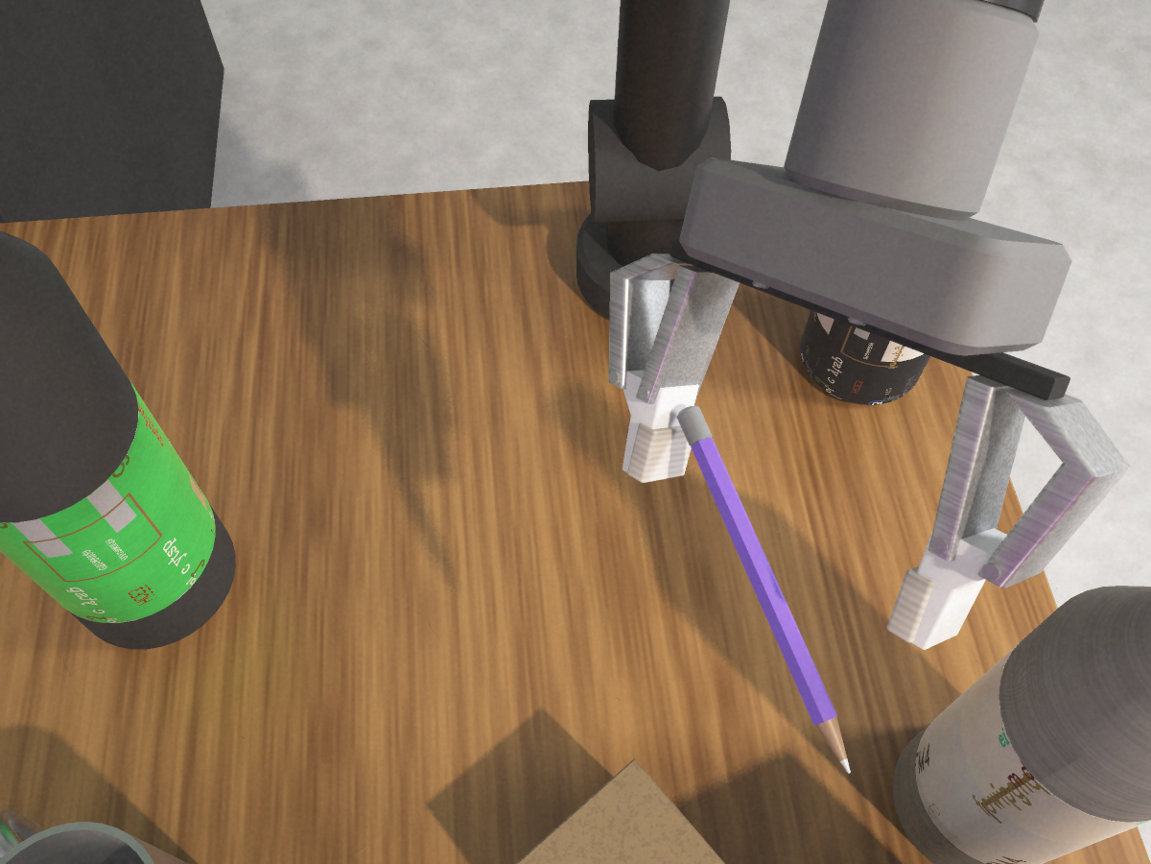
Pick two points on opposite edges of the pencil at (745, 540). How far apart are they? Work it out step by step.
Physical size ≈ 12.6 cm
Edge pixels: (686, 407), (848, 772)
Apparent size = √((848 − 686)² + (772 − 407)²) = 399 px
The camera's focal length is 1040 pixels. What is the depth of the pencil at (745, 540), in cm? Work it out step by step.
Depth = focal length × physical size ÷ apparent size = 1040 × 12.6 ÷ 399 = 32.8 cm
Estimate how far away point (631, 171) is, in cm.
56.9
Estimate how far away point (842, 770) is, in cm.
52.7
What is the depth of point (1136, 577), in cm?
136.5
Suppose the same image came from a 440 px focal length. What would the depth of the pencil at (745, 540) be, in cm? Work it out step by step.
Depth = focal length × physical size ÷ apparent size = 440 × 12.6 ÷ 399 = 13.9 cm
